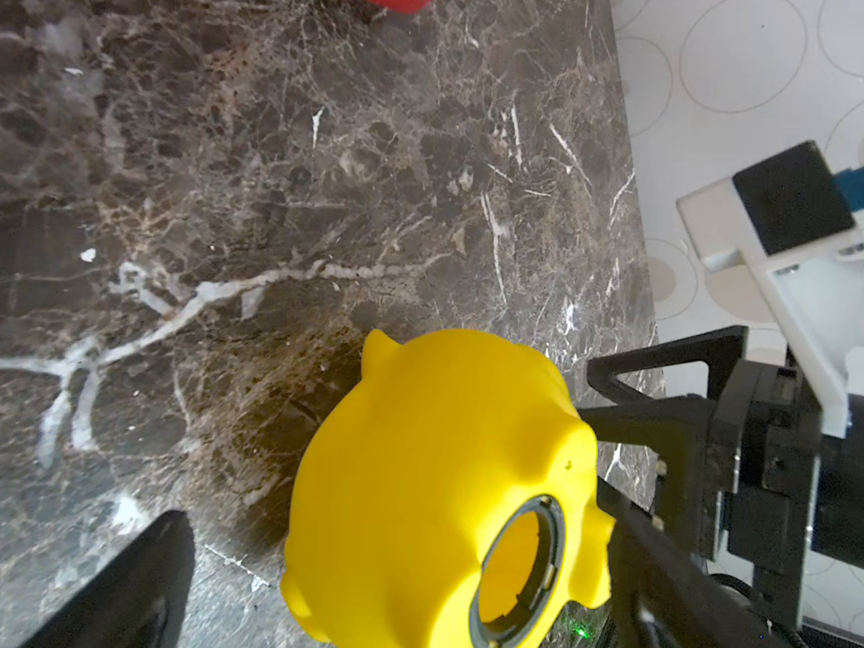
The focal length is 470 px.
Does the yellow piggy bank lie closer than 0.013 m to the tips of the claw? Write 1 for yes and 0 for no.
=> 0
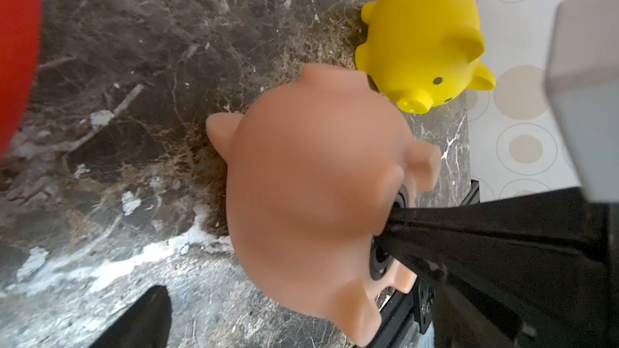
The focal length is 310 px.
Does the yellow piggy bank lie closer than 0.1 m to the tips of the claw? Write 1 for yes and 0 for no.
=> 0
